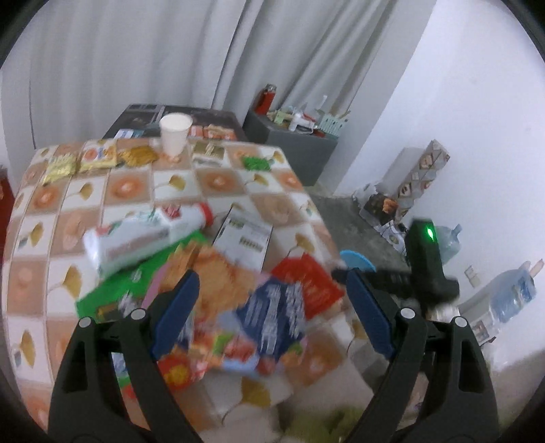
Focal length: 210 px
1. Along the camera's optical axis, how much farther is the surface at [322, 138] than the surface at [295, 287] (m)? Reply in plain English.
The gap is 0.949 m.
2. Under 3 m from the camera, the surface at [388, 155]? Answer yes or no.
yes
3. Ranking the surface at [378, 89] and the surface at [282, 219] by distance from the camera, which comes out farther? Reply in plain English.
The surface at [378, 89] lies farther out.
